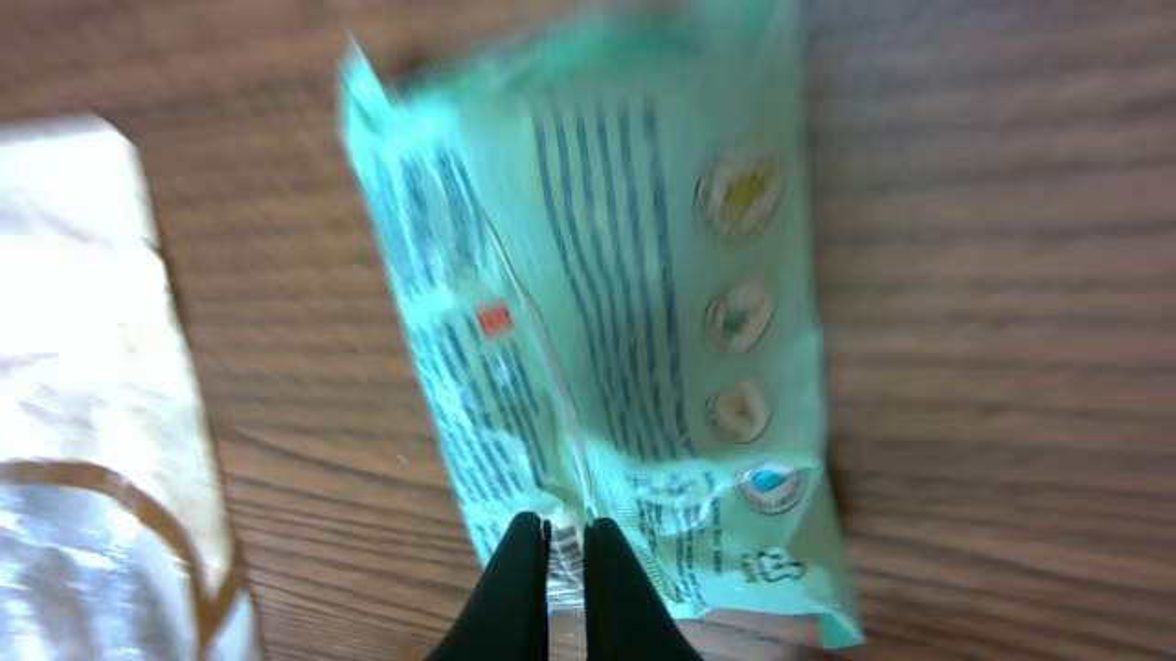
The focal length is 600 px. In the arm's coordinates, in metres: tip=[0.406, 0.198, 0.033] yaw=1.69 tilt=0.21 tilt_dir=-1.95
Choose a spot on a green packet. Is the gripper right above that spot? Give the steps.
Green packet: pixel (581, 173)
Spot straight below the gripper: (612, 441)
Gap right in the image ≈ -0.006 m
Gap up in the image ≈ 0.055 m
Image right, in the arm's axes = (cos(yaw), sin(yaw)) = (cos(1.69), sin(1.69)) = (-0.119, 0.993)
Image up, in the arm's axes = (-sin(yaw), cos(yaw)) = (-0.993, -0.119)
Move = gap right × image right + gap up × image up = -0.006 × (-0.119, 0.993) + 0.055 × (-0.993, -0.119) = (-0.054, -0.013) m
Goal = tip + move = (0.406, 0.198) + (-0.054, -0.013) = (0.352, 0.185) m
Distance to move = √((-0.054)² + (-0.013)²) = 0.056 m
Lined up (within 0.02 m)? 0.056 ≥ 0.02, so no
